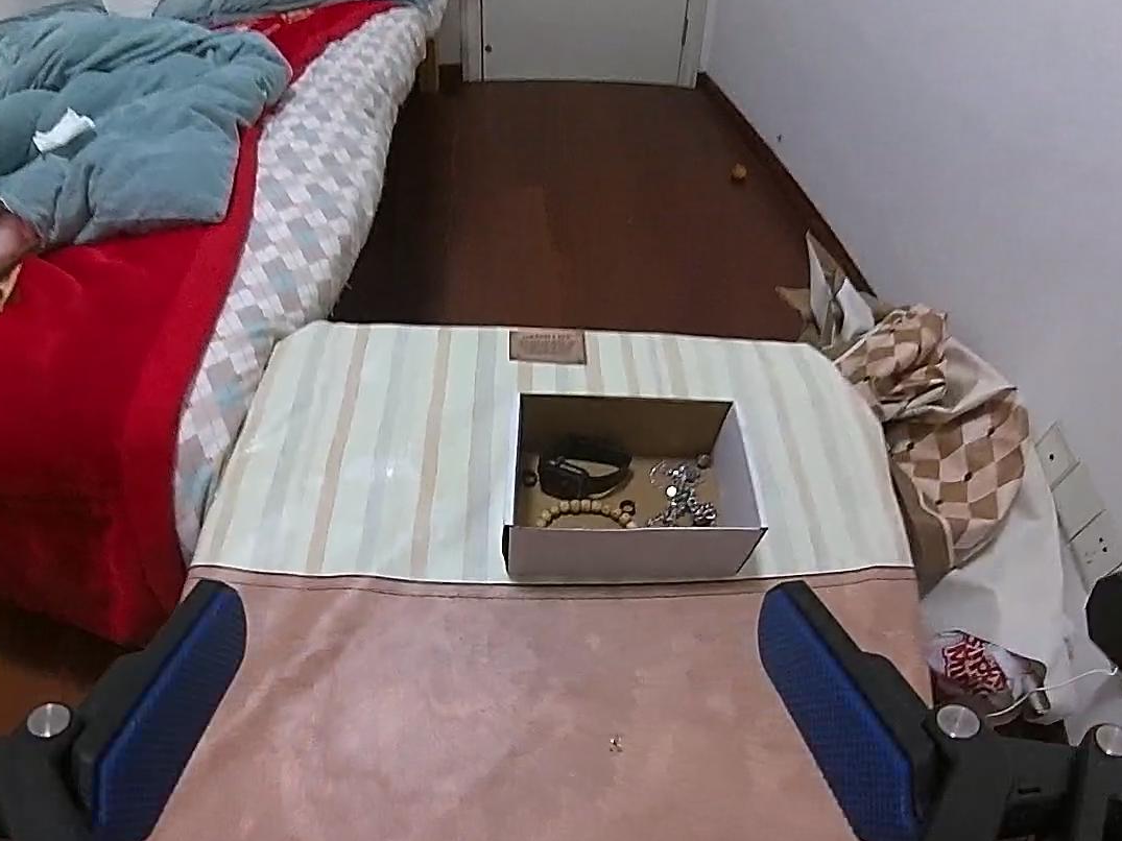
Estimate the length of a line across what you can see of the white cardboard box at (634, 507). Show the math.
Actual size ≈ 14.5 cm
Opposite edges: (633, 582), (636, 398)
Size in pixels = sqrt((636 - 633)^2 + (582 - 398)^2) = 184 px
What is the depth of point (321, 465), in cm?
53.2
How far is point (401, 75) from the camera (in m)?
1.249
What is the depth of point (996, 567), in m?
0.710
